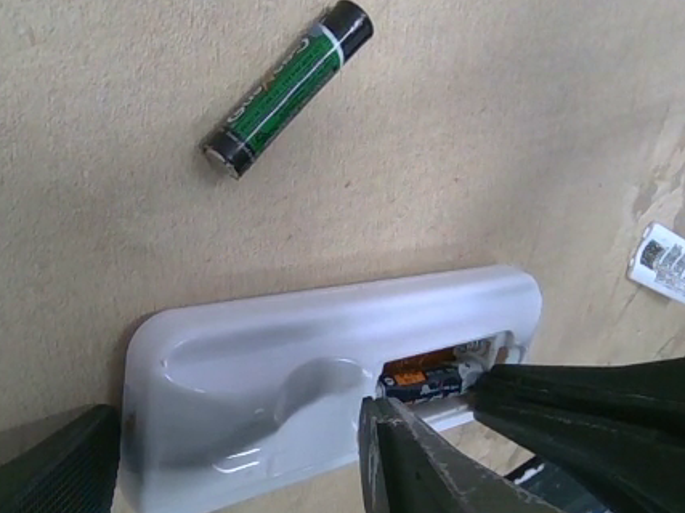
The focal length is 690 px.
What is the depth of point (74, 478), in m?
0.109
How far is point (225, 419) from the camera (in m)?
0.146
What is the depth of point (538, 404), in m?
0.174
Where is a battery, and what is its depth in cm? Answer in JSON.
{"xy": [337, 34], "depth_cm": 13.8}
